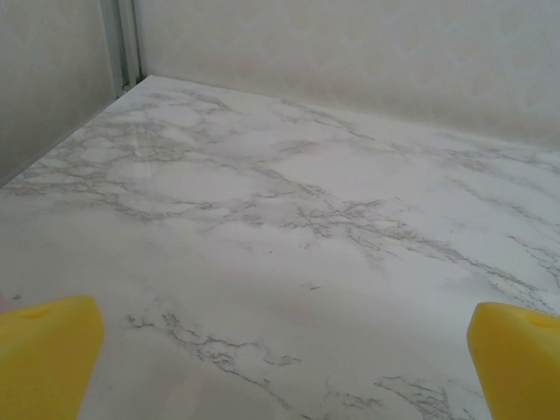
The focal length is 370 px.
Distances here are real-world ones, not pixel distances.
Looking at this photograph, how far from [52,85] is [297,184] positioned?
285 mm

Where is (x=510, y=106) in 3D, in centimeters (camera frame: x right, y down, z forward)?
(28.0, -12.6, 43.7)

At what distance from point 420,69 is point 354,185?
0.672ft

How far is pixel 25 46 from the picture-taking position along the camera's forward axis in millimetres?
339

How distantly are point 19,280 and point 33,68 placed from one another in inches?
9.54

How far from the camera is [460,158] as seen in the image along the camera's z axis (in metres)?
0.39

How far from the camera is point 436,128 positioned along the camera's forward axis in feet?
1.45

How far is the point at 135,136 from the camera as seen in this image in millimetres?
352

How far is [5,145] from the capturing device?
0.34 m

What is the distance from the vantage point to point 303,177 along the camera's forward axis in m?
0.33

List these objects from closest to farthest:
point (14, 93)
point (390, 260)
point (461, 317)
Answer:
point (461, 317) < point (390, 260) < point (14, 93)

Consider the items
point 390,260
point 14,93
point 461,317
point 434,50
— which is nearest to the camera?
point 461,317

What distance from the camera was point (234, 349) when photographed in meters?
0.20

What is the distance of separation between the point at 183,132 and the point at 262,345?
0.786 ft

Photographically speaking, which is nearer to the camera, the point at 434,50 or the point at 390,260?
the point at 390,260

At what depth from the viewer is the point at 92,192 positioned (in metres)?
0.28

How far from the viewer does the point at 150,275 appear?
0.755 ft

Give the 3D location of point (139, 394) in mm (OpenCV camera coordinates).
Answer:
(-67, 88, 176)

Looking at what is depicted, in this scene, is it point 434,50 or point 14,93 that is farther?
point 434,50

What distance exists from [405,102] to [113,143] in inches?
13.56

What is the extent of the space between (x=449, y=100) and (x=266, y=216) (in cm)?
30.8

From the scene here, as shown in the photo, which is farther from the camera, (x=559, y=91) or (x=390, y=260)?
(x=559, y=91)

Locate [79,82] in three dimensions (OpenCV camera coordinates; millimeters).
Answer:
(-233, -148, 421)
